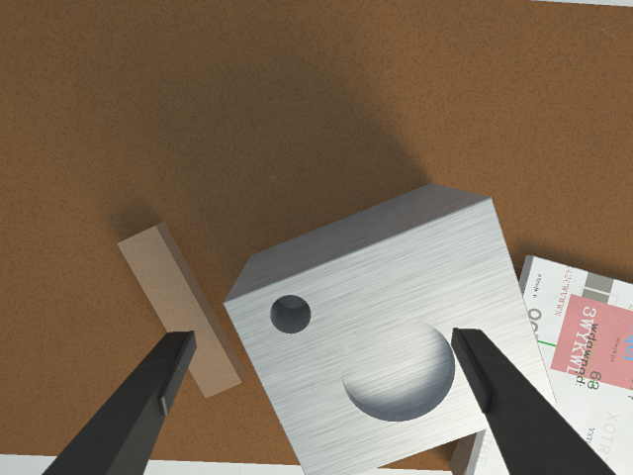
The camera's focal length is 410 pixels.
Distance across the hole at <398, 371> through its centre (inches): 1.7
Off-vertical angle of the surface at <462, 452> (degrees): 0
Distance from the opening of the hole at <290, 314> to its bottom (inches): 1.0
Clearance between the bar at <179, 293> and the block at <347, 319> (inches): 1.2
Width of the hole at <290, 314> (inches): 0.6
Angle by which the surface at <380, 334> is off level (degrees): 0
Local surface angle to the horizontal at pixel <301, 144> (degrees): 0
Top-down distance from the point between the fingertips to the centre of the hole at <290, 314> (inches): 0.6
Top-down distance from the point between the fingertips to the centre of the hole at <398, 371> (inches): 1.7
